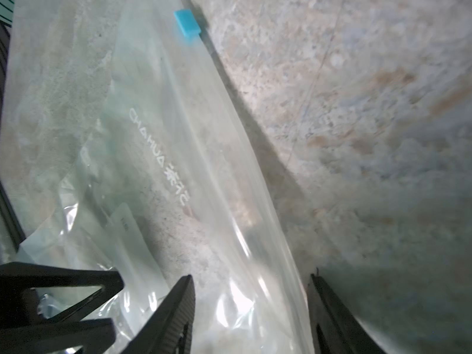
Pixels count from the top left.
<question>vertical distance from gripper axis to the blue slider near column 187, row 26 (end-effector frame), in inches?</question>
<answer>Up by 4 inches.</answer>
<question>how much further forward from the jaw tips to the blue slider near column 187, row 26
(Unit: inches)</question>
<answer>Around 2 inches.</answer>
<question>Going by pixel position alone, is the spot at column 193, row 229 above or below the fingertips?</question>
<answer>Above.</answer>
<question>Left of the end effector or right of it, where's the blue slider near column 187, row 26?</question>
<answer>Left.</answer>
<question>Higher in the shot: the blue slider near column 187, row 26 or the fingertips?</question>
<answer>The blue slider near column 187, row 26.</answer>
